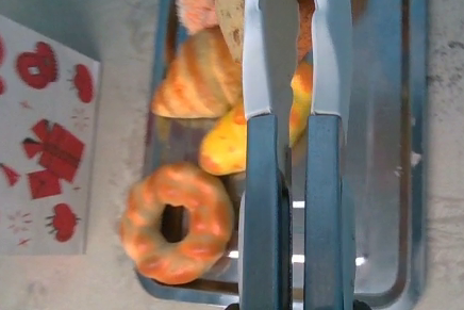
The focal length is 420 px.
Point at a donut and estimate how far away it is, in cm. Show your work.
Location: (179, 184)
Endpoints: (130, 256), (225, 190)
Apparent size = √((225 - 130)² + (256 - 190)²) = 116 px
True size ≈ 10.2 cm
Distance from the camera = focal length × true size / apparent size = 420 × 10.2 / 116 = 36.9 cm
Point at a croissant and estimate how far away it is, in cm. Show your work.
Location: (200, 87)
Endpoints: (194, 34), (197, 117)
Apparent size = √((197 - 194)² + (117 - 34)²) = 83 px
True size ≈ 7.1 cm
Distance from the camera = focal length × true size / apparent size = 420 × 7.1 / 83 = 35.9 cm
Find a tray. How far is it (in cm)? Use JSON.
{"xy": [384, 163], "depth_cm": 32.6}
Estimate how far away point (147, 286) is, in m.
0.38
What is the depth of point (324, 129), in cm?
9.4
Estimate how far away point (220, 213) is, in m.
0.35
